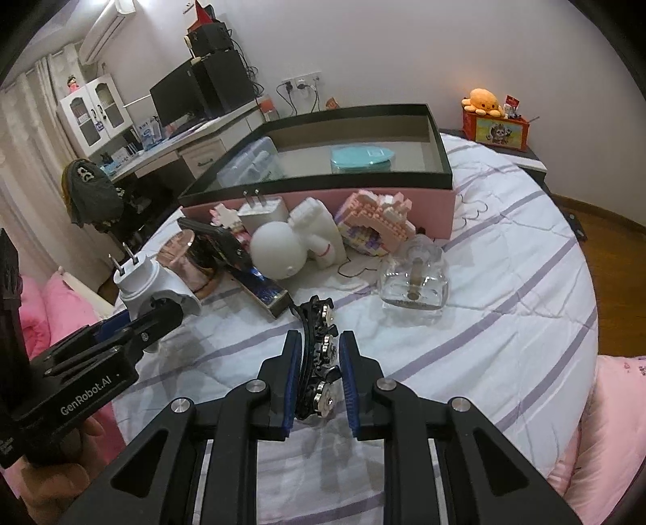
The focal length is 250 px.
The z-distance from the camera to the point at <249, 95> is 1105mm.
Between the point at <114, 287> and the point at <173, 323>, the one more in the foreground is the point at <173, 323>.
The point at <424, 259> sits 164mm from the camera.
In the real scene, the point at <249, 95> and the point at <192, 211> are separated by 1308mm, point to point.
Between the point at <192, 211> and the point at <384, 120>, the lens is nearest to the point at <192, 211>.
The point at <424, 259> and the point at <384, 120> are 269mm apart.
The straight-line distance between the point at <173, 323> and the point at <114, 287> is 2282mm.
